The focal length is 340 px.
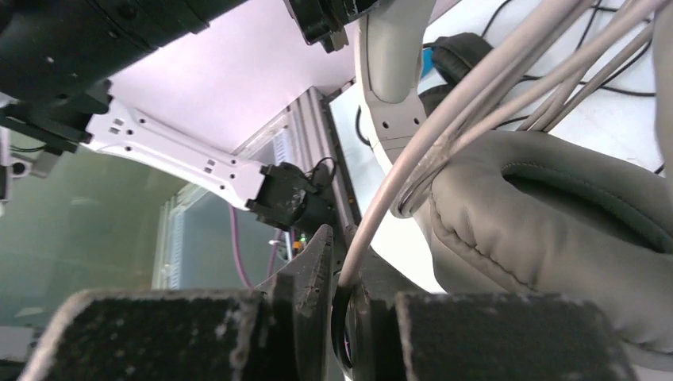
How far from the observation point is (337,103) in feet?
2.145

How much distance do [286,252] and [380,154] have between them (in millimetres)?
446

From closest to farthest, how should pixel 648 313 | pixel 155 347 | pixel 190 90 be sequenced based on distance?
1. pixel 155 347
2. pixel 648 313
3. pixel 190 90

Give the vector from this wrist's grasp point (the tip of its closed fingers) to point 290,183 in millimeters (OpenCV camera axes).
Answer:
(-65, -28, 314)

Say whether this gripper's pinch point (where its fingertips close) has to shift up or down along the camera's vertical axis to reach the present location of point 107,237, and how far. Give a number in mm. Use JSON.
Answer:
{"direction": "down", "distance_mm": 170}

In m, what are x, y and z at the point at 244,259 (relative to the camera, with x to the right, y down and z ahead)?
(-0.182, 0.131, 0.656)

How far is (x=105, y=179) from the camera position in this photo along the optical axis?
119.8 cm

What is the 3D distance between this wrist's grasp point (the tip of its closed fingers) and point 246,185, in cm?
30.9

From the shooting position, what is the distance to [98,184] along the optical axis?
1200mm

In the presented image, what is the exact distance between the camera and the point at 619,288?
0.088 m

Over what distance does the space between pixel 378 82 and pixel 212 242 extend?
677mm

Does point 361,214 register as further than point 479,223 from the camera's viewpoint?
Yes

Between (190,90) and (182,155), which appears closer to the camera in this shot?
(182,155)

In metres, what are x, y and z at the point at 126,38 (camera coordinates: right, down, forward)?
(-0.076, -0.054, 0.120)

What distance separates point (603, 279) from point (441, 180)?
52 mm

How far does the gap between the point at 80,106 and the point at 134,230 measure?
3.923 feet

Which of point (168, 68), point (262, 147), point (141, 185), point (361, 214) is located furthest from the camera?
point (141, 185)

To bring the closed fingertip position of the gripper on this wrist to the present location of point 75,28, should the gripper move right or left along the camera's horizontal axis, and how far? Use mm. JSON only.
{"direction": "left", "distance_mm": 88}

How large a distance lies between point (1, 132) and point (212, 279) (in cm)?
41.6

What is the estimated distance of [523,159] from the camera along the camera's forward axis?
0.127m

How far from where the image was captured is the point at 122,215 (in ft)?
4.348

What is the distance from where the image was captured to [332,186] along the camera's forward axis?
22.70 inches

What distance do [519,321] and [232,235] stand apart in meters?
0.727

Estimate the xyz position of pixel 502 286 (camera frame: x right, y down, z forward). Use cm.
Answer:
(4.9, 2.9, 10.3)

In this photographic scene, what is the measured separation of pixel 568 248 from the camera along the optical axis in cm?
9.4

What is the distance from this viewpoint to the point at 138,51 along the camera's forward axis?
0.420 ft

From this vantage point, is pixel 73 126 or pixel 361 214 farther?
pixel 361 214
